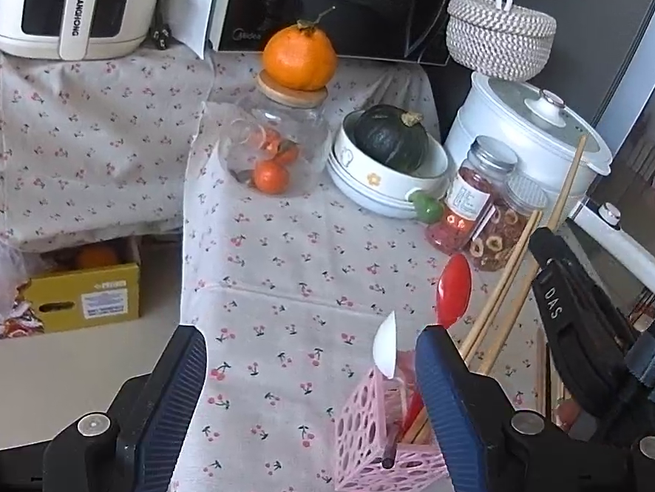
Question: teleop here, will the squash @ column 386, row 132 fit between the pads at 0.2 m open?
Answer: Yes

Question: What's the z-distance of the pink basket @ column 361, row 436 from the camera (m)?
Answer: 0.279

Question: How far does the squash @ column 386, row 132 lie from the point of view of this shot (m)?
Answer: 0.554

